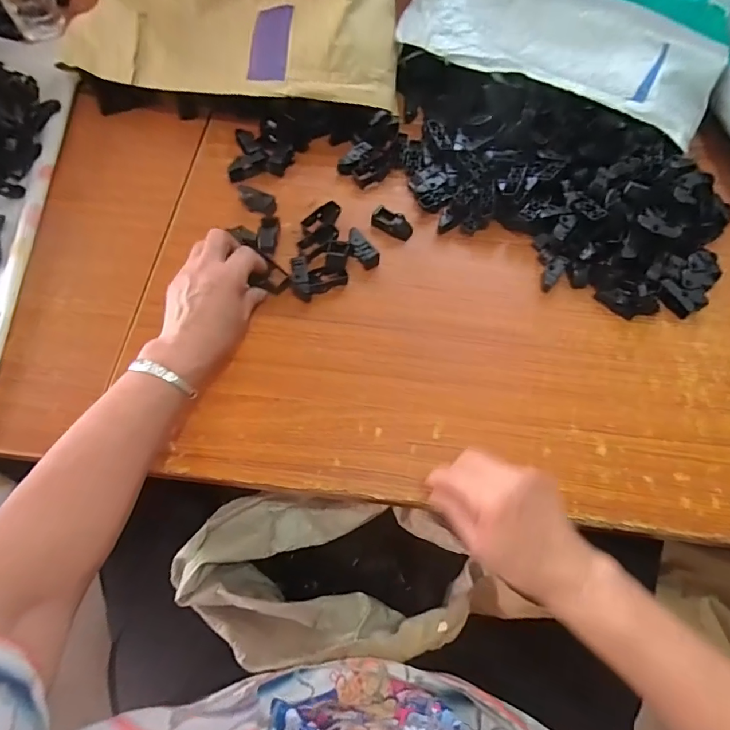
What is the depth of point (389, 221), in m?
0.537
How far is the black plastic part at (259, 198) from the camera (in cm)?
55.1
